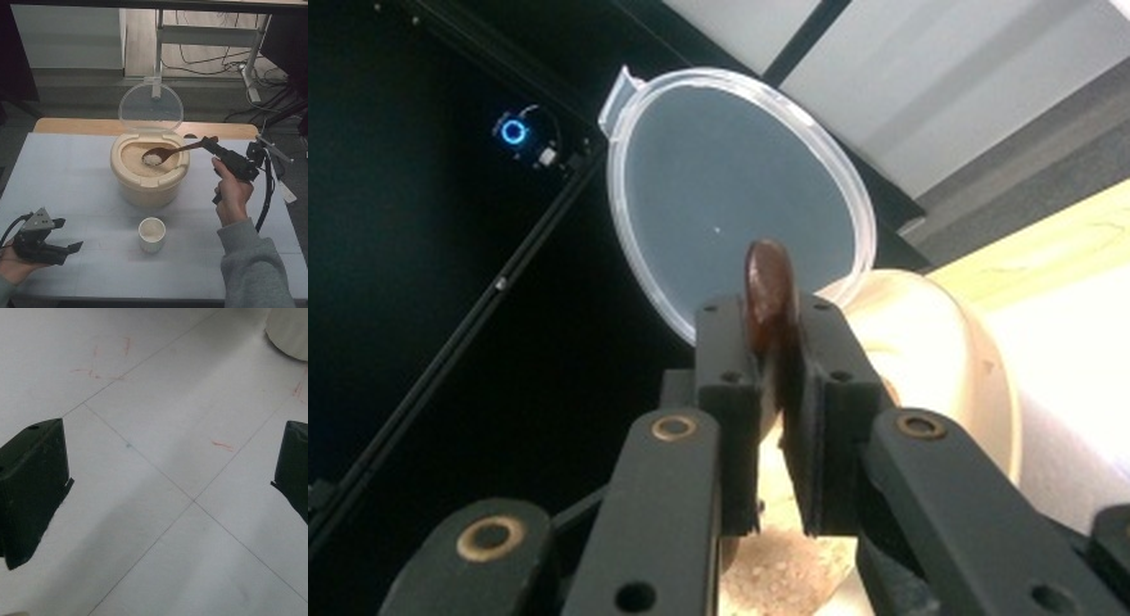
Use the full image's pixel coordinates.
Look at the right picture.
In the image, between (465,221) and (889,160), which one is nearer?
(465,221)

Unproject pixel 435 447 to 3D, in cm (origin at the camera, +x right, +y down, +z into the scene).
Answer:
(-55.9, 27.6, 108.6)

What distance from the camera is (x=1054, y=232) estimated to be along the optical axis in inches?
16.46

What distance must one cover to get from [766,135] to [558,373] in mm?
1133

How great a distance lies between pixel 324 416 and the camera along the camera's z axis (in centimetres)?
100.8

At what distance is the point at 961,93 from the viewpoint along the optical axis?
167.5 cm

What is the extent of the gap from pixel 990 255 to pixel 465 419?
1033 millimetres

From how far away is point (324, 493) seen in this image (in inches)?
38.27

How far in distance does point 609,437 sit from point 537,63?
38.29 inches

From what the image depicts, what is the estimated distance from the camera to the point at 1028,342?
0.352 metres

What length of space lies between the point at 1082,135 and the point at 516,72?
153.2 centimetres

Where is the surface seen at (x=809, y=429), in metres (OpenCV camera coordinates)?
(0.013, 0.018, 0.082)

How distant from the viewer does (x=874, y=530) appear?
0.253 ft

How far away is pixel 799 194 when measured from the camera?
214mm

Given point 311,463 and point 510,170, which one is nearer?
point 311,463

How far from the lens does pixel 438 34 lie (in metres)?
1.336

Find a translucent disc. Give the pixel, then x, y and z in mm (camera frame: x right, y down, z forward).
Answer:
[735, 194], at (7, -50, 244)

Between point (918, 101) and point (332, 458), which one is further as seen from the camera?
point (918, 101)

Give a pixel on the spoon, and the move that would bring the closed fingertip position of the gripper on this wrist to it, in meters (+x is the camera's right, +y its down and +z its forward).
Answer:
[766,298], offset (0.001, -0.010, -0.017)
